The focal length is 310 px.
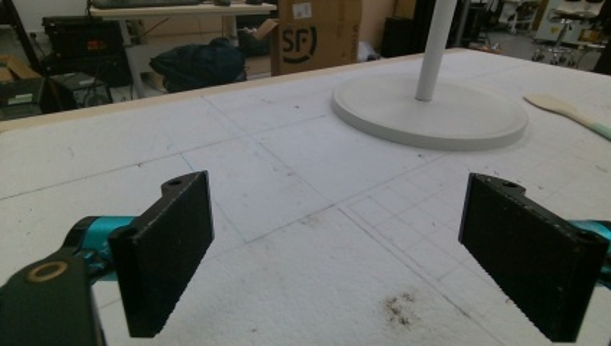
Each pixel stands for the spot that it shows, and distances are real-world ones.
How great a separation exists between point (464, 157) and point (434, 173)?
0.045m

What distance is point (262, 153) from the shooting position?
0.270m

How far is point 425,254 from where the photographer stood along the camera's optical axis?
17.7cm

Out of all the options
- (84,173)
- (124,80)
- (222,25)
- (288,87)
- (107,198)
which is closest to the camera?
(107,198)

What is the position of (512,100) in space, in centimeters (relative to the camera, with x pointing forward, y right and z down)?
(40.1, 26.7, -9.4)

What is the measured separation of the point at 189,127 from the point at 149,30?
1.985m

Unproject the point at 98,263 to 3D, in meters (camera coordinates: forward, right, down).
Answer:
(0.066, -0.044, 0.019)

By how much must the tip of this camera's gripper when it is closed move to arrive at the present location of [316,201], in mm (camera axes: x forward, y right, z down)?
(103, -2, 12)

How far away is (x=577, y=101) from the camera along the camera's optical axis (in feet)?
1.310

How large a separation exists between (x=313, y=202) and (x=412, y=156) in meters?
0.110

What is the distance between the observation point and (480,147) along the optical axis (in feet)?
0.921

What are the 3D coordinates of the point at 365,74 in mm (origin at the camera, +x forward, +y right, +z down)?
(486, 93, -154)

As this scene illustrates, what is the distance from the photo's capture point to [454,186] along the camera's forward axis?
0.766 feet

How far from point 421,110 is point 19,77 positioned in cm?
242.4

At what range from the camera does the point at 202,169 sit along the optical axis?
249 millimetres

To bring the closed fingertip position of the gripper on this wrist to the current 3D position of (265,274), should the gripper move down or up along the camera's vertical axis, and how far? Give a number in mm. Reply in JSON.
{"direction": "down", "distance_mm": 46}

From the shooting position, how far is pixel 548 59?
2903mm

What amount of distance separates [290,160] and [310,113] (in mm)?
105

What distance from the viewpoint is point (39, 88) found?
130.2cm

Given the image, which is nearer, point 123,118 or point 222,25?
point 123,118

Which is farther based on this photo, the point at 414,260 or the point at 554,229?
the point at 414,260

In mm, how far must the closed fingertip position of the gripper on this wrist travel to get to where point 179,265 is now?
56

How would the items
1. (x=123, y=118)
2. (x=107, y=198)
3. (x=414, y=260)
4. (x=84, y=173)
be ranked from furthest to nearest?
1. (x=123, y=118)
2. (x=84, y=173)
3. (x=107, y=198)
4. (x=414, y=260)

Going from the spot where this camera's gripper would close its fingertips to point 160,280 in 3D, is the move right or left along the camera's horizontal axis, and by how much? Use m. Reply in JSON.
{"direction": "left", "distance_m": 0.042}

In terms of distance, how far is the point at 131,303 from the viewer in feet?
0.213

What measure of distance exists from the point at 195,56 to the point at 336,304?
3.746 feet
